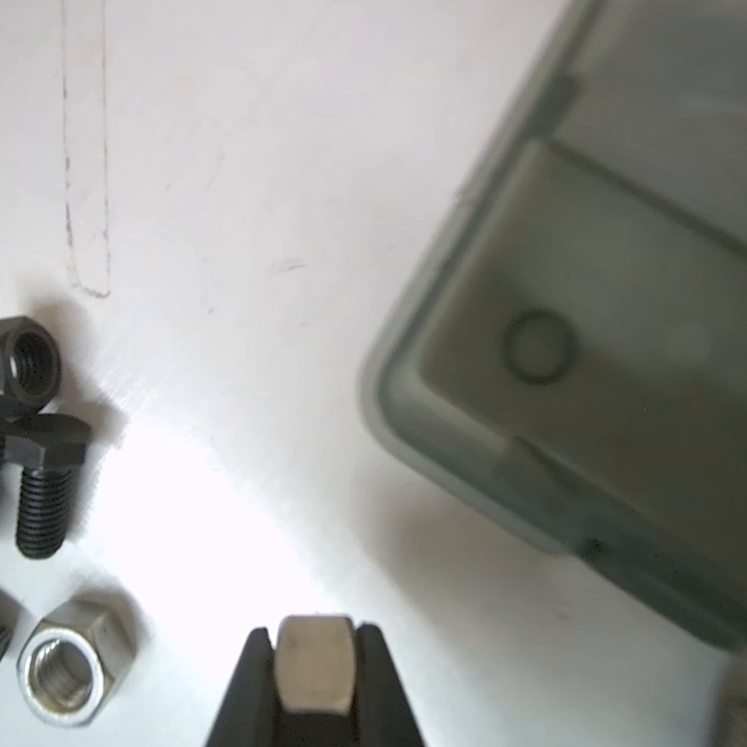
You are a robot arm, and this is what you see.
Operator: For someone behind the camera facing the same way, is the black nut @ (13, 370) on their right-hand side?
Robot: no
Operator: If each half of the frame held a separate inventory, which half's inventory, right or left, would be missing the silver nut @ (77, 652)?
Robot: right
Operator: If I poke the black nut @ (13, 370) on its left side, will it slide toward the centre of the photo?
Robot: yes
